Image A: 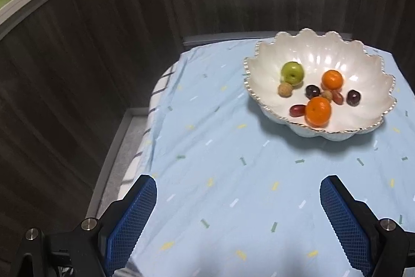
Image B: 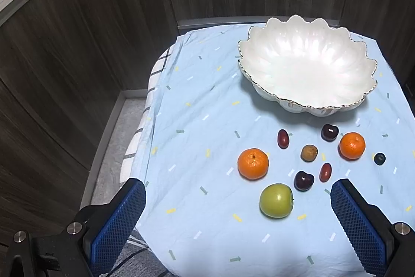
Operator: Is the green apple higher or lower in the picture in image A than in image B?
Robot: higher
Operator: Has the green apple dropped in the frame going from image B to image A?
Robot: no
